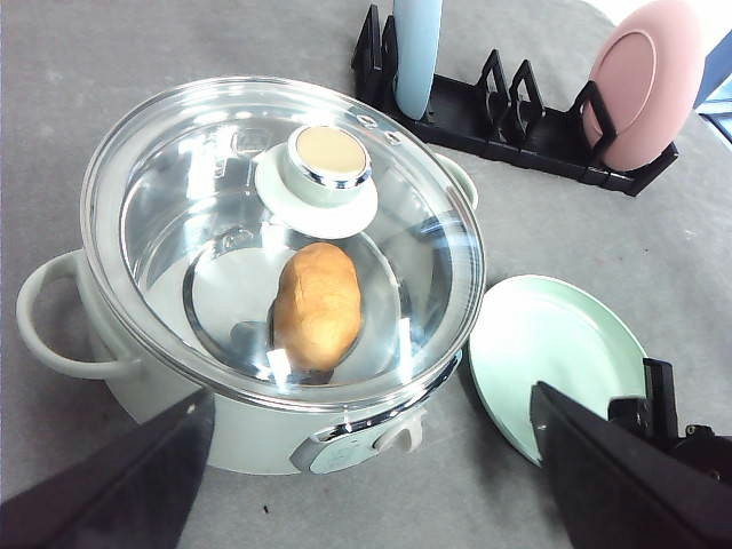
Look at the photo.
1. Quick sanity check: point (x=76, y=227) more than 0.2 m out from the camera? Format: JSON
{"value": true}
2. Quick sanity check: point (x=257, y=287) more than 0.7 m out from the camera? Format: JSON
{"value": false}
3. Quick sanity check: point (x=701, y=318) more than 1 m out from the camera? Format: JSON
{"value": false}
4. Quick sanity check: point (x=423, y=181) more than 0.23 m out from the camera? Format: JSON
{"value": true}
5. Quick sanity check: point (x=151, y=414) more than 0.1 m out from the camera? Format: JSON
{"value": true}
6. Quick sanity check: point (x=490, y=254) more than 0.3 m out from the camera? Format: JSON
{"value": true}
